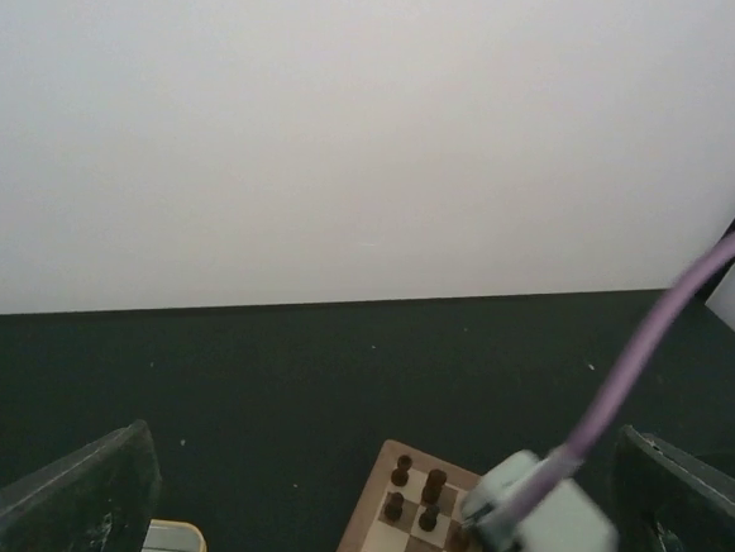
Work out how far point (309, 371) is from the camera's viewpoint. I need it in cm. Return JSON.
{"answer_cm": 58.8}

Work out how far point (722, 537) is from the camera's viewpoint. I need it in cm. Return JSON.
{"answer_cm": 6.2}

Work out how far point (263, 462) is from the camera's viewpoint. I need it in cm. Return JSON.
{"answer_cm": 48.5}

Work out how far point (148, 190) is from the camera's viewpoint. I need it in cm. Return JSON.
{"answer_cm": 57.1}

